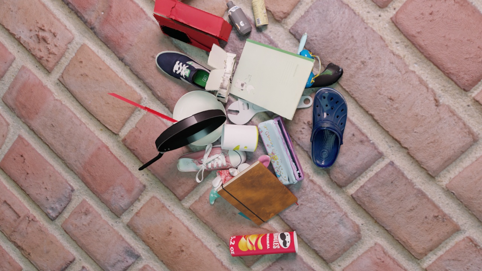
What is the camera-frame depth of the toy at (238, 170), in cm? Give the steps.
Opposite edges: (211, 184), (269, 157)
Actual span across the line of sight ≈ 20.3 cm
Apparent span = √((269 - 211)² + (184 - 157)²) = 64 px
Focal length ≈ 350 px
Distance = focal length × actual span / apparent span = 350 × 20.3 / 64 = 111.0 cm
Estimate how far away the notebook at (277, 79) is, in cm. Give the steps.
Opposite edges: (236, 65), (303, 90)
Actual span across the line of sight ≈ 21.5 cm
Apparent span = √((303 - 236)² + (90 - 65)²) = 72 px
Distance = focal length × actual span / apparent span = 350 × 21.5 / 72 = 104.5 cm
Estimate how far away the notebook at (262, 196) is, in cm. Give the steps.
Opposite edges: (236, 175), (277, 214)
Actual span across the line of sight ≈ 17.8 cm
Apparent span = √((277 - 236)² + (214 - 175)²) = 57 px
Distance = focal length × actual span / apparent span = 350 × 17.8 / 57 = 109.3 cm
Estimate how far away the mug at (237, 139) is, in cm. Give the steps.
Opposite edges: (221, 137), (258, 137)
Actual span across the line of sight ≈ 11.8 cm
Apparent span = 258 - 221 = 37 px
Distance = focal length × actual span / apparent span = 350 × 11.8 / 37 = 111.6 cm
